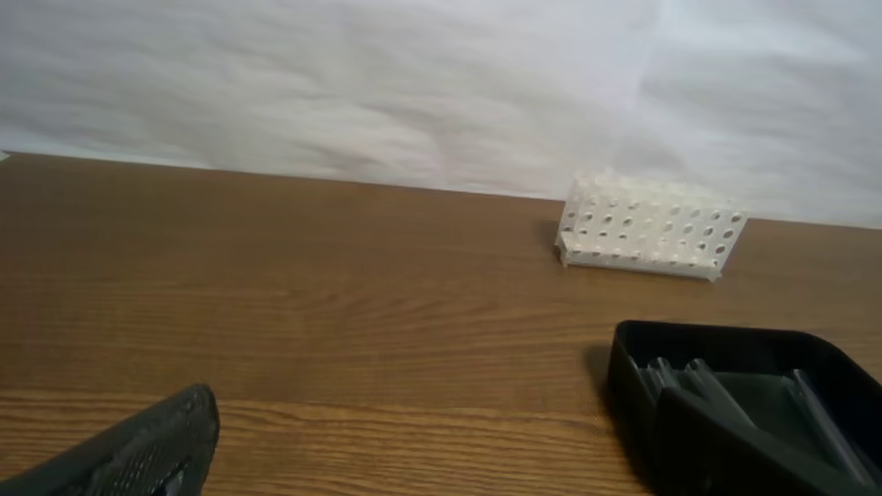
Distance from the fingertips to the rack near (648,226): 17.2 inches.
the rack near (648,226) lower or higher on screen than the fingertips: Higher.
